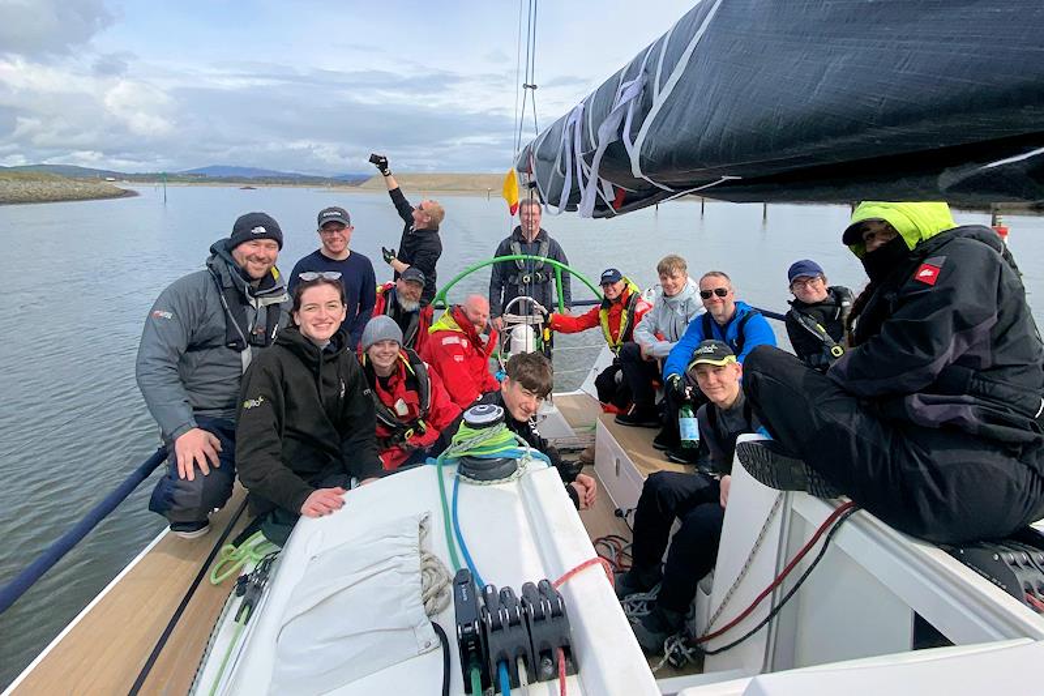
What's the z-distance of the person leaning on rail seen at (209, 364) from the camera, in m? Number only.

2.70

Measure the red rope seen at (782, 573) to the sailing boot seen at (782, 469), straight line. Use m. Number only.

0.27

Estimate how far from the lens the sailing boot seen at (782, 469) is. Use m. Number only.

1.74

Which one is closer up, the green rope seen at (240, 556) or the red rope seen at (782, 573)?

red rope

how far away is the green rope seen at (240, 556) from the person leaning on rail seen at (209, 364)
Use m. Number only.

0.75

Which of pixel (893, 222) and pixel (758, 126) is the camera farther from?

pixel (893, 222)

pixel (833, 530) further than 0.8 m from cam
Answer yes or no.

Yes.

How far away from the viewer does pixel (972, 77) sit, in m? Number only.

1.03

